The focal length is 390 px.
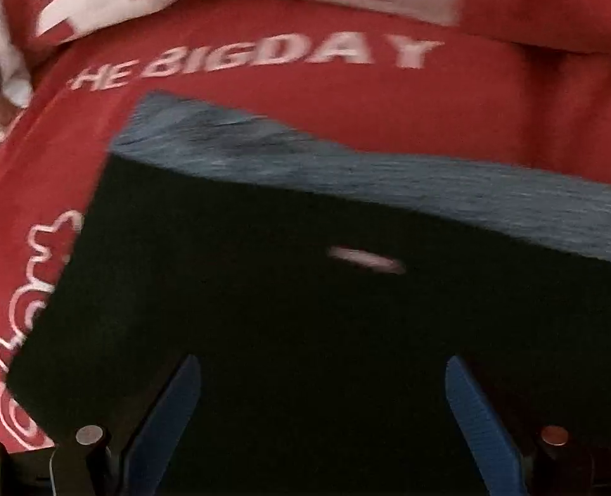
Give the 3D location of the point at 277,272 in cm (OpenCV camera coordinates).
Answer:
(-1.1, 1.0, 15.8)

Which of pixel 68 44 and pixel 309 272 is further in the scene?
pixel 68 44

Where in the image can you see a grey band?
[445,180]

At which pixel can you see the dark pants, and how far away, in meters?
(318, 275), 0.154 meters

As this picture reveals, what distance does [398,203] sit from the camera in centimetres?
14.4

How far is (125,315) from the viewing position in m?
0.174

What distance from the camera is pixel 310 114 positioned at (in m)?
0.205

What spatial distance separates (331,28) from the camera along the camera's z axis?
0.218 m

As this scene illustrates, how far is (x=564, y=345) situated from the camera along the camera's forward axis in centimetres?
12.8

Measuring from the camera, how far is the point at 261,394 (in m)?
0.151

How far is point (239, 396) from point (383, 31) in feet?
0.708

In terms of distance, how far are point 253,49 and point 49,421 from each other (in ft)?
0.812

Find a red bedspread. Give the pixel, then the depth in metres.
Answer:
(254,71), 0.223 metres

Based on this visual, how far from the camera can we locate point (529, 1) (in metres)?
0.149

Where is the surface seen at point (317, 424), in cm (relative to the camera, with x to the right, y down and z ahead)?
(0.4, 6.9, 14.3)

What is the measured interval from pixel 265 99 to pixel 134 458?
196 millimetres

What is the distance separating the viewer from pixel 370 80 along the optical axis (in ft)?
0.670

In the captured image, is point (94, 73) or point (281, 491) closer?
point (281, 491)

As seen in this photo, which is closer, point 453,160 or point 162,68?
point 453,160

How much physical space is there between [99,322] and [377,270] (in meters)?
0.137
